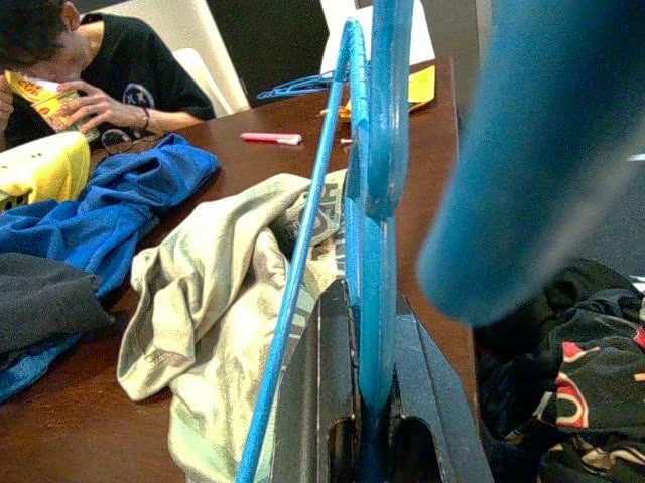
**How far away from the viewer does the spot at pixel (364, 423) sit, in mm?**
70 mm

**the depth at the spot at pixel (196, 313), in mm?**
240 mm

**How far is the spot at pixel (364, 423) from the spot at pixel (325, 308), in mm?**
26 mm

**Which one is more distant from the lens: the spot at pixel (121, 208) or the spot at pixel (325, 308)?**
the spot at pixel (121, 208)

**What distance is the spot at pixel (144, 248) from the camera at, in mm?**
405 mm

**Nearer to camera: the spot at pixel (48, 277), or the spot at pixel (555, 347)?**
the spot at pixel (48, 277)

